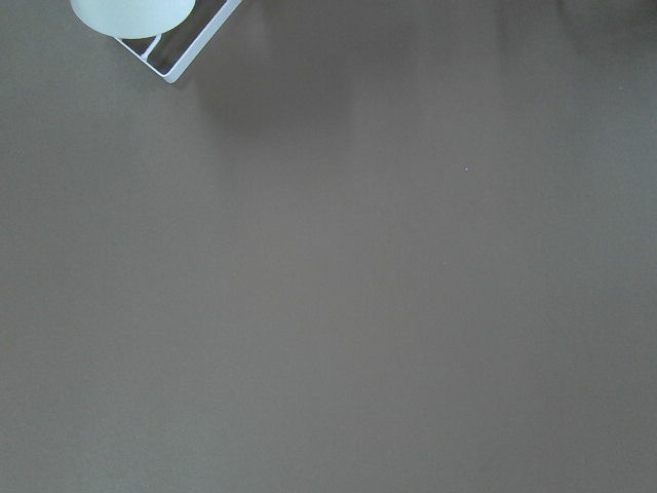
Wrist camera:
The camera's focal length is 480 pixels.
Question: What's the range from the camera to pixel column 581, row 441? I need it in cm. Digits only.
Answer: 35

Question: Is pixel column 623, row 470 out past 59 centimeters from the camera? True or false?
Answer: false

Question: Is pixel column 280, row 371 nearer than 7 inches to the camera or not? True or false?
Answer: false

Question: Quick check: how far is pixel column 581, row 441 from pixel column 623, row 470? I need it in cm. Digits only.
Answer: 4

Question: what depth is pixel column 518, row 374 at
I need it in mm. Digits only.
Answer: 354

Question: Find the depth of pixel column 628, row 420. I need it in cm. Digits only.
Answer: 35

